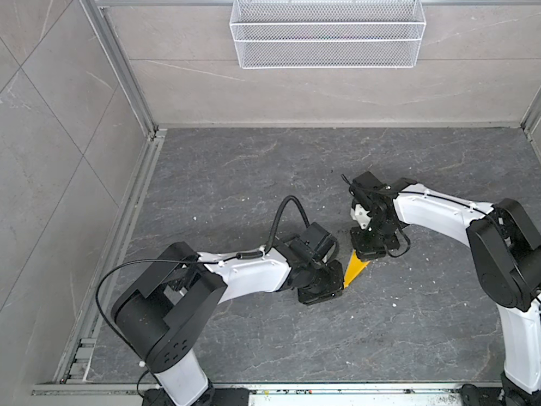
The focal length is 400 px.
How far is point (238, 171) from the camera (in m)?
1.13
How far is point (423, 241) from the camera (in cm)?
98.4
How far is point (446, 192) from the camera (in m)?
1.08
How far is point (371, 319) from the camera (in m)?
0.86
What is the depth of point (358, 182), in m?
0.82
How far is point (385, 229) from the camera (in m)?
0.81
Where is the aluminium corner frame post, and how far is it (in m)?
(156, 135), 1.249 m
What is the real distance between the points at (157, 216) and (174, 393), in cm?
52.9
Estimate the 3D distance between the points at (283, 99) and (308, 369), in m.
0.73
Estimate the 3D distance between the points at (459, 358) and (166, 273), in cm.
63.1
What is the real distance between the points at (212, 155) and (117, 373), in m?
0.58
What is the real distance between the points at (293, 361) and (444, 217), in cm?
44.8
